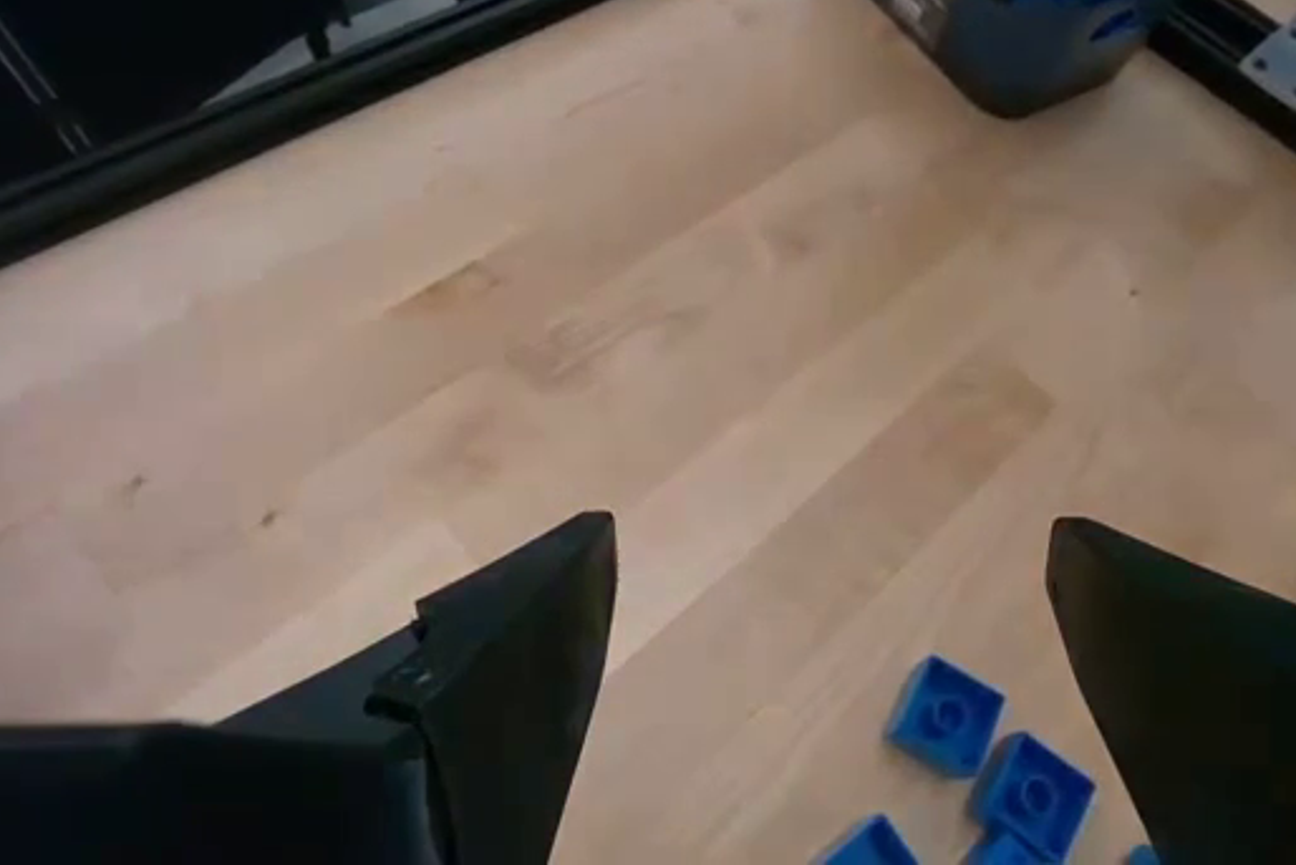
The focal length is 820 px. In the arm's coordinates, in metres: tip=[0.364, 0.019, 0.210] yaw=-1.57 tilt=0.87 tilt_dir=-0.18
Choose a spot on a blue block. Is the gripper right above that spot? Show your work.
Blue block: pixel (951, 704)
Going straight down, the gripper lands at: (661, 755)
Offset right in the image ≈ 0.107 m
Offset up in the image ≈ 0.017 m
Image right, in the arm's axes = (cos(yaw), sin(yaw)) = (cos(-1.57), sin(-1.57)) = (0.001, -1.000)
Image up, in the arm's axes = (-sin(yaw), cos(yaw)) = (1.000, 0.001)
Move = offset right × image right + offset up × image up = 0.107 × (0.001, -1.000) + 0.017 × (1.000, 0.001) = (0.017, -0.107) m
Target = tip + move = (0.364, 0.019) + (0.017, -0.107) = (0.381, -0.088) m
Length of the move = √(0.017² + (-0.107)²) = 0.108 m
Lined up (within 0.02 m)? 0.108 ≥ 0.02, so no
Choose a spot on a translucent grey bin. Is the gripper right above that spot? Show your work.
Translucent grey bin: pixel (1029, 49)
Going straight down, the gripper lands at: (661, 755)
Offset right in the image ≈ 0.178 m
Offset up in the image ≈ 0.356 m
Image right, in the arm's axes = (cos(yaw), sin(yaw)) = (cos(-1.57), sin(-1.57)) = (0.001, -1.000)
Image up, in the arm's axes = (-sin(yaw), cos(yaw)) = (1.000, 0.001)
Move = offset right × image right + offset up × image up = 0.178 × (0.001, -1.000) + 0.356 × (1.000, 0.001) = (0.356, -0.178) m
Target = tip + move = (0.364, 0.019) + (0.356, -0.178) = (0.720, -0.159) m
Length of the move = √(0.356² + (-0.178)²) = 0.398 m
Lined up (within 0.02 m)? 0.398 ≥ 0.02, so no
